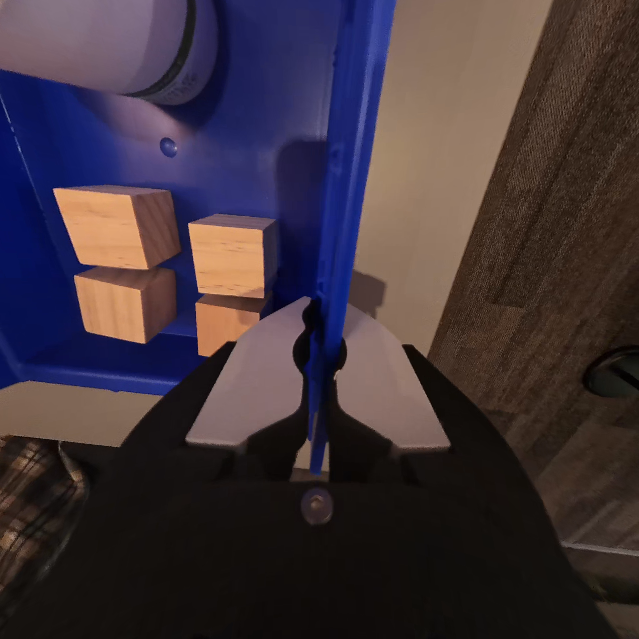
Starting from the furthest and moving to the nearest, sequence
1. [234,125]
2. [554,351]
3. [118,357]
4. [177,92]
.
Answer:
[554,351] → [118,357] → [234,125] → [177,92]

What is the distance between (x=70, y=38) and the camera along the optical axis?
7.8cm

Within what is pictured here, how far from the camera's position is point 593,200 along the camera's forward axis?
2.628 feet

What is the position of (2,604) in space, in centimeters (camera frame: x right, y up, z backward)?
(-35.8, -32.2, -30.3)

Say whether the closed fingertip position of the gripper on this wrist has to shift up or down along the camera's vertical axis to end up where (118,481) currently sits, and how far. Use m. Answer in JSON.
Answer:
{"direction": "down", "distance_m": 0.043}

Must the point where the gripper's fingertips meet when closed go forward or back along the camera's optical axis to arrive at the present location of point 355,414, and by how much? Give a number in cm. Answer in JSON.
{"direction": "back", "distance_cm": 7.4}

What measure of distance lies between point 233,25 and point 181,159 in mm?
67

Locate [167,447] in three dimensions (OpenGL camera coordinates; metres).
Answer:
(-0.035, -0.029, -0.062)

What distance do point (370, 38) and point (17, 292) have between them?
9.01 inches

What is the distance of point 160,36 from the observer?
9.6 centimetres

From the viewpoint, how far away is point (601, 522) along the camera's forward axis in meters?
1.557

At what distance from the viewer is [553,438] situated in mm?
1264

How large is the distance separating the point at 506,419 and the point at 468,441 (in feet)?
4.874

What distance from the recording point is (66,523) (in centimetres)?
36.9

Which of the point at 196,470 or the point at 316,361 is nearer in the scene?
the point at 196,470

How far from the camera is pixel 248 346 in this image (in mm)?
93

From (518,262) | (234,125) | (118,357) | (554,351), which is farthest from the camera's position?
(554,351)

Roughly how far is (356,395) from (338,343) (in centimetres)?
2.6

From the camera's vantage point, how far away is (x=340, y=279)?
8.7cm

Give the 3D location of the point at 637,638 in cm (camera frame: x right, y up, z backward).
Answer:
(177.1, -177.8, -149.3)

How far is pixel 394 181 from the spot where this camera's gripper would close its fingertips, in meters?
0.087

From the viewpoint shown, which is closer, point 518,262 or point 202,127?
point 202,127

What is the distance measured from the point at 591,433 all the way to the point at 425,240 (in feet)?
5.557

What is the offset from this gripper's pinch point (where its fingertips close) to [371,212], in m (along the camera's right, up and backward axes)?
(0.032, 0.058, -0.025)

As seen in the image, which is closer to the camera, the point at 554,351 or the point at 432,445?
the point at 432,445

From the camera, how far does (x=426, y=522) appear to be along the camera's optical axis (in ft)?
0.154

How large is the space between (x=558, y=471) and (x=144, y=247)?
1.976 m
